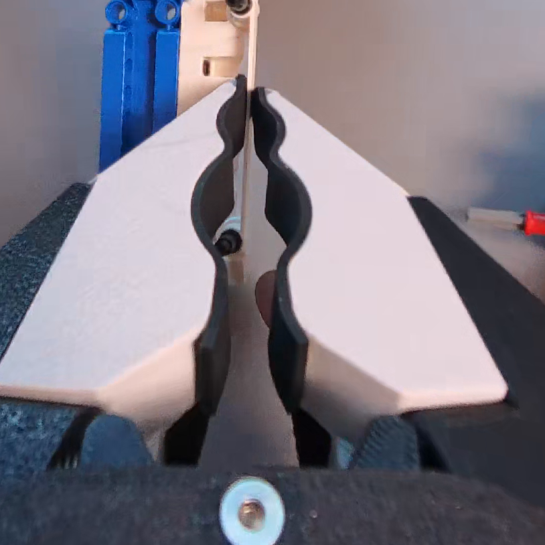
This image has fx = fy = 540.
What distance separates point (x=113, y=150) from the camera?
[A] 0.301 m
[B] 0.145 m
-> [B] 0.145 m
Please report the distance between the lens and point (x=436, y=121).
[A] 0.180 m
[B] 0.439 m
[C] 0.282 m
[D] 0.686 m
-> [A] 0.180 m
Which one is deeper in the image, point (x=220, y=141) or point (x=534, y=438)?
[A] point (x=534, y=438)
[B] point (x=220, y=141)
-> [B] point (x=220, y=141)
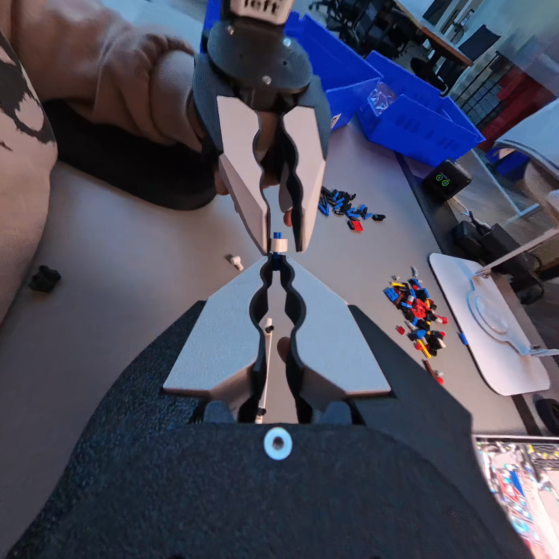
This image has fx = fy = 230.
What distance separates point (x=320, y=209) from the camera?
[A] 0.744 m
[B] 0.351 m
-> [B] 0.351 m
Please report the distance between the lens and point (x=175, y=17).
[A] 0.158 m
[B] 0.272 m
[C] 0.469 m
-> [C] 0.469 m
Which one is deeper in the image, point (x=6, y=437) or point (x=477, y=428)?
[A] point (x=477, y=428)
[B] point (x=6, y=437)
-> [A] point (x=477, y=428)
